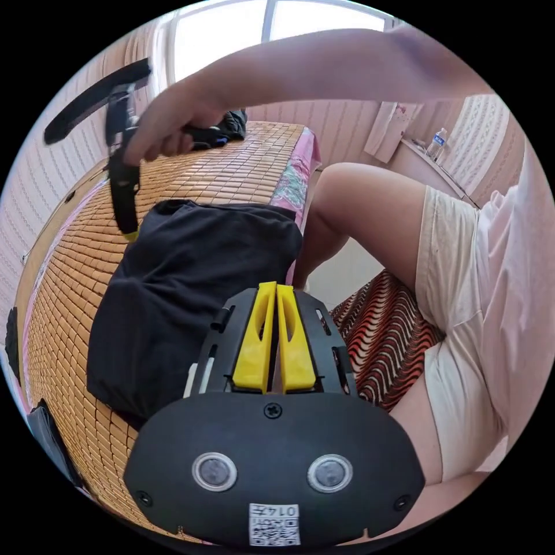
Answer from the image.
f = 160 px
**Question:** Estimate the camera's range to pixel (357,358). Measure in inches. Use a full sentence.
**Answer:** From the viewpoint of this photo, pixel (357,358) is 11.0 inches away.

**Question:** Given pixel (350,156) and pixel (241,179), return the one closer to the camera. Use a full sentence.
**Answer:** In this photo, of pixel (350,156) and pixel (241,179), the one closer to the camera is pixel (241,179).

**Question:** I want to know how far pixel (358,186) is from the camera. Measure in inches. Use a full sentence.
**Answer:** The camera sees pixel (358,186) at a depth of 12.1 inches.

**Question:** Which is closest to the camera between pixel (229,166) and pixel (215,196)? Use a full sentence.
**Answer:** When pixel (229,166) and pixel (215,196) are compared by distance to the camera, the closer is pixel (215,196).

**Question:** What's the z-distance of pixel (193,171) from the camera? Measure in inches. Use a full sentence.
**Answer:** Pixel (193,171) lies at roughly 15.9 inches from the camera.

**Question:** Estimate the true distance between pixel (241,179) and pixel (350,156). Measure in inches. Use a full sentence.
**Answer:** Measured point to point, pixel (241,179) and pixel (350,156) are 61.6 inches apart.

